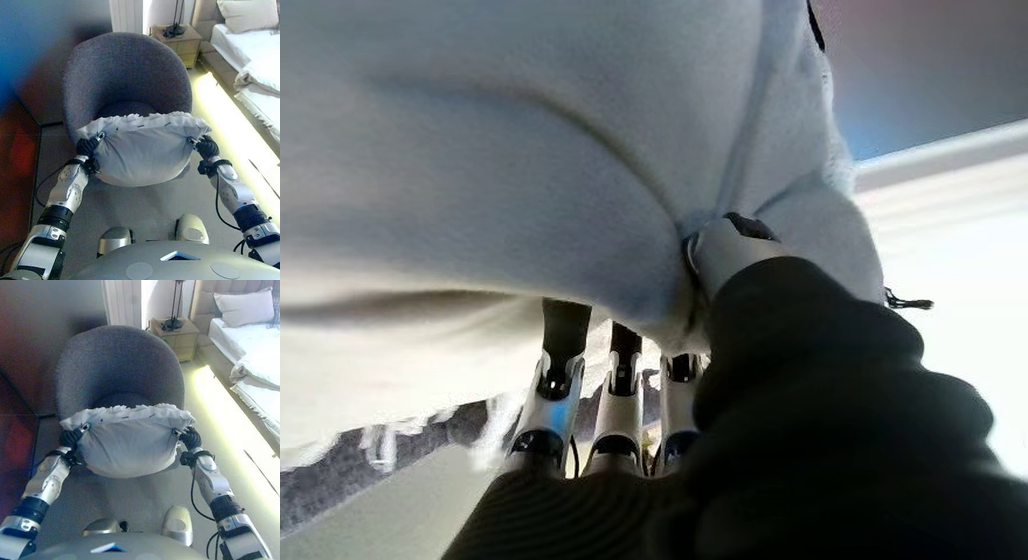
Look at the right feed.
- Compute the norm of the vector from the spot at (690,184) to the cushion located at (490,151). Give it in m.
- Roughly 0.047 meters
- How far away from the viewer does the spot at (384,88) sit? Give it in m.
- Roughly 0.065 meters
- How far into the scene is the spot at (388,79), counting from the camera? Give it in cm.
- Roughly 6.4 centimeters
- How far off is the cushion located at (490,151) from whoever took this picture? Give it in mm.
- Roughly 71 millimeters
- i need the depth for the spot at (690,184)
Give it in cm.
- Roughly 9.2 centimeters
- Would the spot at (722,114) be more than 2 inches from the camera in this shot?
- Yes
